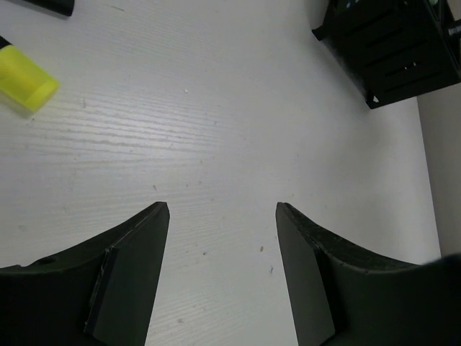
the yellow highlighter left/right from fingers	left 4.7 in
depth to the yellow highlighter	6.6 in
